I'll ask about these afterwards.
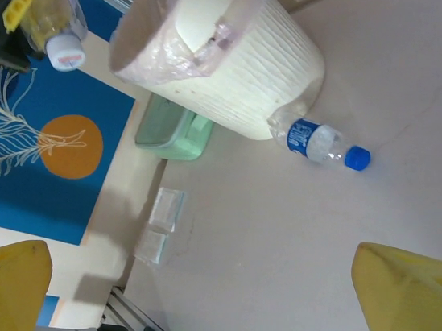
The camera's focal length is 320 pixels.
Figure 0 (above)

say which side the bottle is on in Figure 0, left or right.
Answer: right
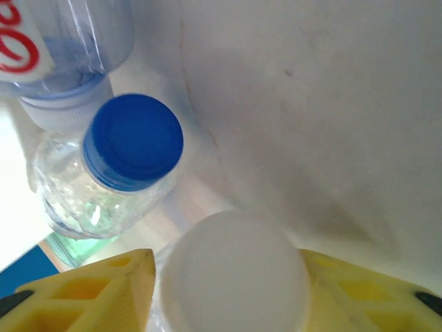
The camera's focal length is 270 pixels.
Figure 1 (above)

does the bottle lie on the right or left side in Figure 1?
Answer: left
